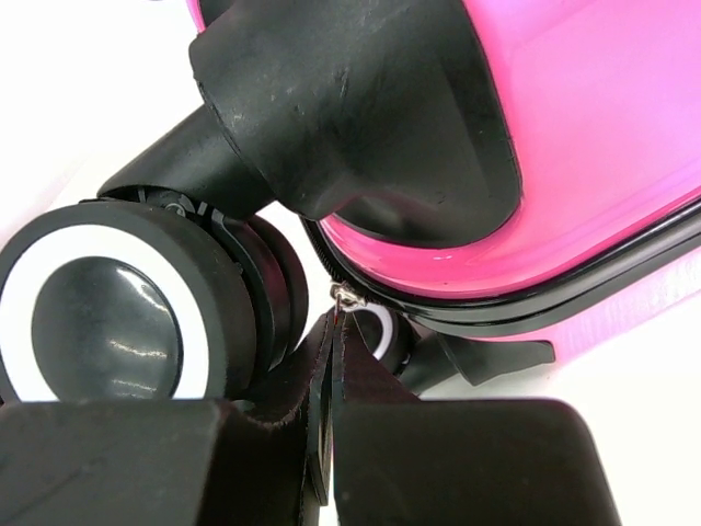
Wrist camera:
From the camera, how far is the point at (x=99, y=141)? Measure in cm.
about 65.7cm
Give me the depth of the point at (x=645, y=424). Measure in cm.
about 19.7cm
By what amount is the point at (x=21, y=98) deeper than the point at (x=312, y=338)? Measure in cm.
about 46.7cm
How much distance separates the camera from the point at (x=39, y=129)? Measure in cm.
about 61.1cm
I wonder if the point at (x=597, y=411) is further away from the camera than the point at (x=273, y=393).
yes
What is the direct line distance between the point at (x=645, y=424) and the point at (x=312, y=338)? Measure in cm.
about 17.4cm
